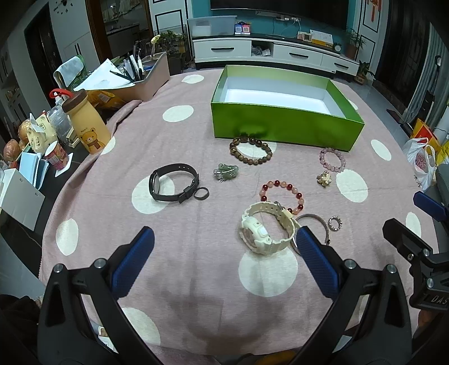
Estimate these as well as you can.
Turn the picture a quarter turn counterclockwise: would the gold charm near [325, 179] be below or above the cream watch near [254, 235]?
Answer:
above
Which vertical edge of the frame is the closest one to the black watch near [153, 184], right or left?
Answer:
left
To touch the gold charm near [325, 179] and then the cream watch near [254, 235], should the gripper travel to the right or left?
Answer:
left
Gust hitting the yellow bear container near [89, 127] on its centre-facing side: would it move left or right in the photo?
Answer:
left
